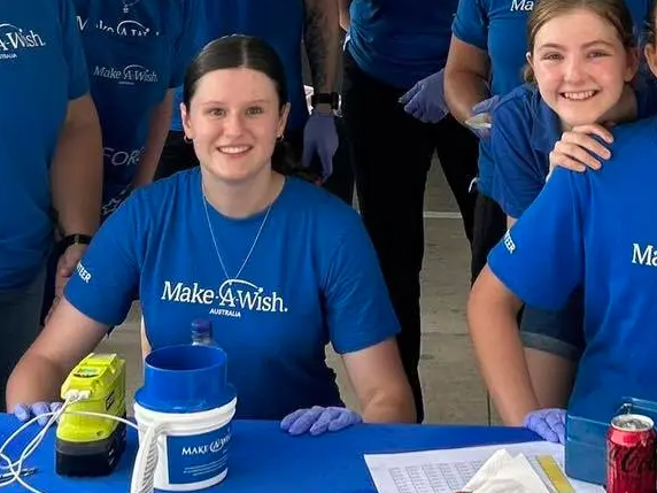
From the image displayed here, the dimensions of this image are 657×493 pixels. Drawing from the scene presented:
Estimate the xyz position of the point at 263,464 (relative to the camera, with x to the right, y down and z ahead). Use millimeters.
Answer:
(-92, 318, 2089)

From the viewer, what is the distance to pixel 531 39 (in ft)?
8.15

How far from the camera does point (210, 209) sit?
2.55 metres

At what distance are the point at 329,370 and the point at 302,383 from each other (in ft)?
0.38

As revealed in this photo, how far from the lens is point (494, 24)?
3.20m

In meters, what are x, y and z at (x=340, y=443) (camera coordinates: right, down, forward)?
(0.02, 0.30, 2.15)

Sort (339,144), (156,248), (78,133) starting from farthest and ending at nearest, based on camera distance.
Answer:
(339,144)
(78,133)
(156,248)

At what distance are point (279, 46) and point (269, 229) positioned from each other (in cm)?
162

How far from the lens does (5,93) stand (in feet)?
8.85

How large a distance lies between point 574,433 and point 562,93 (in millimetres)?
693

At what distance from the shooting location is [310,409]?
87.4 inches

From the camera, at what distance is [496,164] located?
269 centimetres

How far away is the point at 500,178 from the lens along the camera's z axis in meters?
2.70

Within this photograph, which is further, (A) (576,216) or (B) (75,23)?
(B) (75,23)

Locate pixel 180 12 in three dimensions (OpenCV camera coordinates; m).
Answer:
(-0.36, -0.58, 3.44)

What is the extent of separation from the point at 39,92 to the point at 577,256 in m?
1.15

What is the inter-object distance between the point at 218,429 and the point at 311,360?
59cm

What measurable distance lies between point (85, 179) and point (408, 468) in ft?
4.01

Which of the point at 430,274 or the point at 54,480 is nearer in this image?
the point at 54,480

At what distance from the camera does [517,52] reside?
3.13 metres

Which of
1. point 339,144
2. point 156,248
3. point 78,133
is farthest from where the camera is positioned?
point 339,144

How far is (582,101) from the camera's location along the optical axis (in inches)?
93.5
